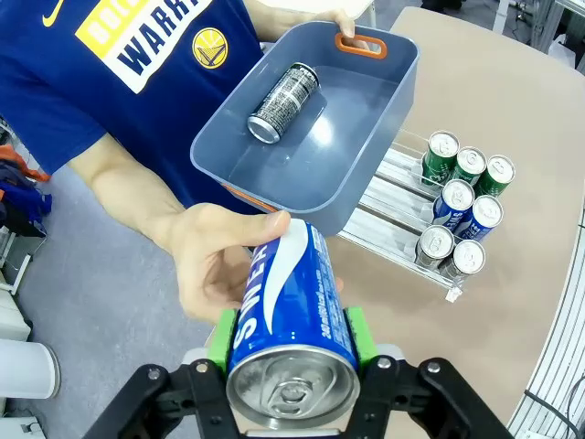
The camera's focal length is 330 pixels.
Between the tub located at (383, 81) and the spot at (27, 123), which is further from where the shot was taken?
tub located at (383, 81)

What depth does the camera see the black can located at (283, 89) at in inches? Digits only.
16.9

I'd like the distance from the camera to the spot at (145, 154). Use inches. Digits only.
18.2

Distance of the spot at (306, 383) from the lens in inches? Digits only.
4.3

Need depth of the spot at (49, 317) from the camera. Use inches. Digits only.
70.1

Give me the range from the camera to the spot at (119, 289). Use inches. Digits only.
68.0

checking depth order, the spot at (459, 346) or the spot at (34, 122) nearer the camera?
spot at (34, 122)

